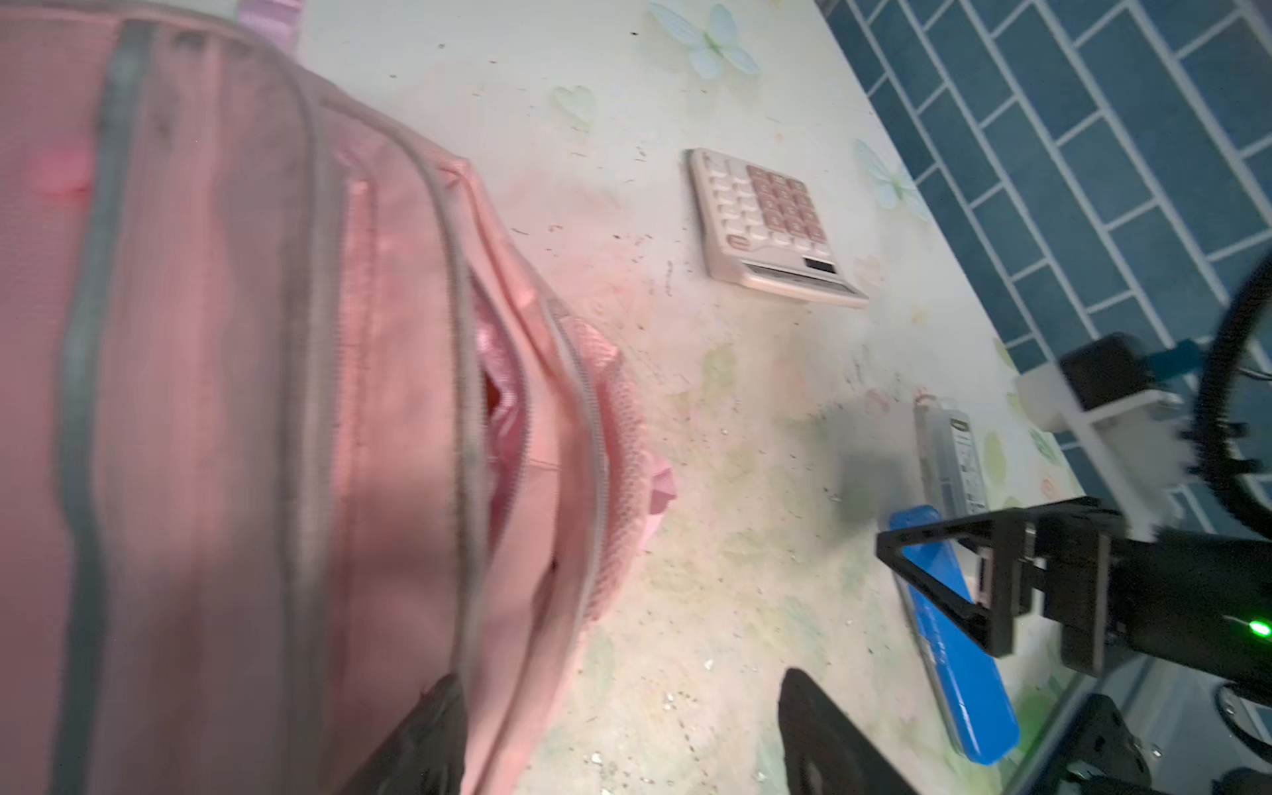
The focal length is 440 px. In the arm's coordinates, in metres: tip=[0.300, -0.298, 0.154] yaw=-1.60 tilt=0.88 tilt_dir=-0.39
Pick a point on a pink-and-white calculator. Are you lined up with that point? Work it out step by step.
Pink-and-white calculator: at (766, 244)
Where the gripper would land if it went straight down: (527, 655)
Offset right in the image ≈ 0.174 m
Offset up in the image ≈ 0.257 m
Image right, in the arm's axes = (cos(yaw), sin(yaw)) = (cos(-1.60), sin(-1.60)) = (-0.029, -1.000)
Image up, in the arm's axes = (-sin(yaw), cos(yaw)) = (1.000, -0.029)
Move = offset right × image right + offset up × image up = 0.174 × (-0.029, -1.000) + 0.257 × (1.000, -0.029) = (0.252, -0.181) m
Goal = tip + move = (0.300, -0.298) + (0.252, -0.181) = (0.552, -0.479) m
Length of the move = √(0.252² + (-0.181)²) = 0.310 m
Lined up (within 0.02 m)? 0.310 ≥ 0.02, so no
